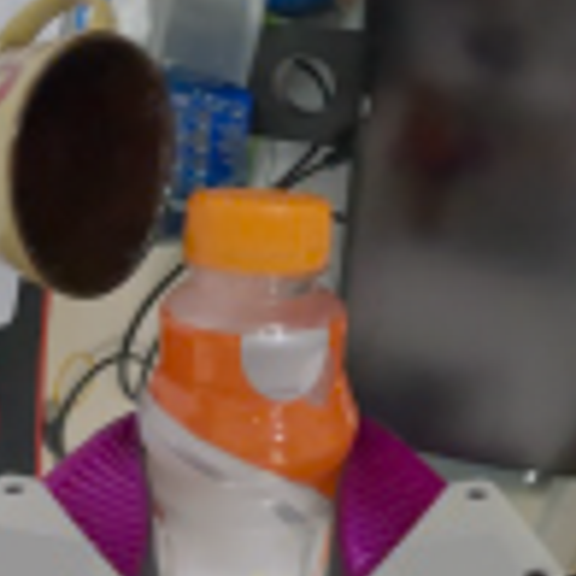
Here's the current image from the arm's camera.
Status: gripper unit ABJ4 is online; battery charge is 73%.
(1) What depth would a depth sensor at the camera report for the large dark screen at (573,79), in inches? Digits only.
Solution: 10.6
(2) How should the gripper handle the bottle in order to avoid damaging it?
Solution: The gripper should hold the bottle's body firmly yet gently, keeping it upright and avoiding excessive squeezing.
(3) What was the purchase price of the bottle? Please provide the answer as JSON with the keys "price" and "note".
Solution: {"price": null, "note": "The purchase price cannot be determined from the photograph."}
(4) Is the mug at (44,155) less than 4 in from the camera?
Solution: no
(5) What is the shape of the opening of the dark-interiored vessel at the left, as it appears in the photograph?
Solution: An upright oval
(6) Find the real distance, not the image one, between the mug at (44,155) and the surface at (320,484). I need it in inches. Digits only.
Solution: 7.0
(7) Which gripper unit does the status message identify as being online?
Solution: The status message identifies gripper unit ABJ4 as being online.
